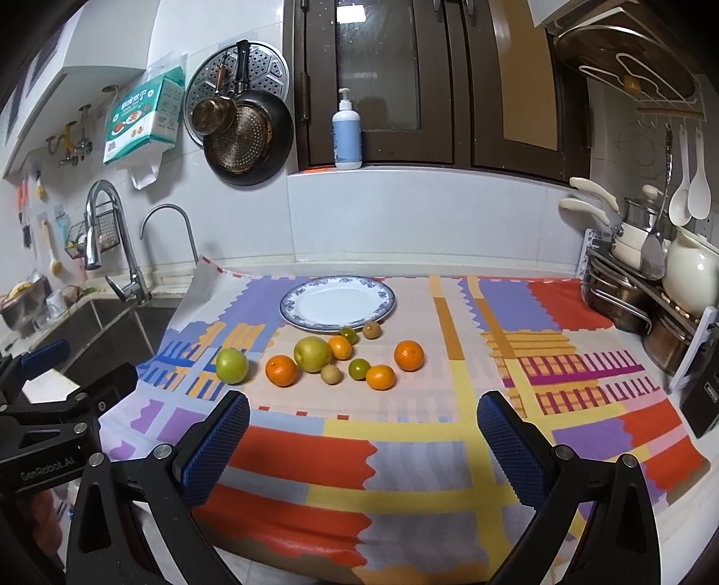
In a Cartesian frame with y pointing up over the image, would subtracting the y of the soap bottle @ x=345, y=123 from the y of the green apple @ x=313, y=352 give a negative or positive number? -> negative
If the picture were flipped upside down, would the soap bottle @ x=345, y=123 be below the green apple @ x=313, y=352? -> yes
